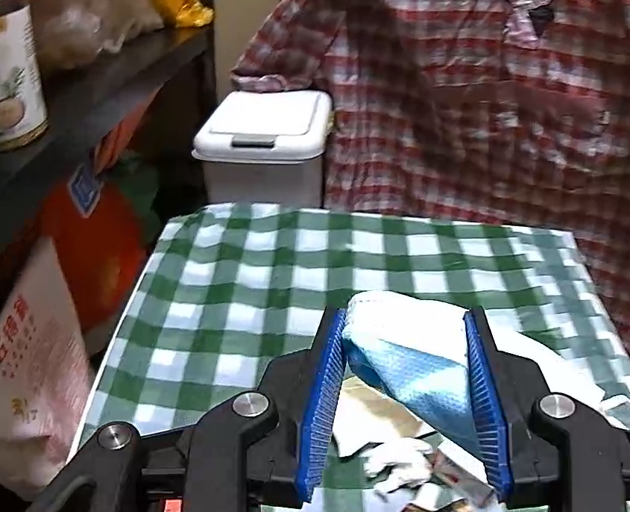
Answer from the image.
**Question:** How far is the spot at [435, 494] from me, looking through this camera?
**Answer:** 270 mm

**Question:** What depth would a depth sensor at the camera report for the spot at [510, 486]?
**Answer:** 64 mm

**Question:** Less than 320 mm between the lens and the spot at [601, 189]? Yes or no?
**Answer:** No

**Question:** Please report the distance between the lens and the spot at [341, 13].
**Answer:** 688 mm

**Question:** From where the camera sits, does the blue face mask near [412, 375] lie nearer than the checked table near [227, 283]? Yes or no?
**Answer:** Yes

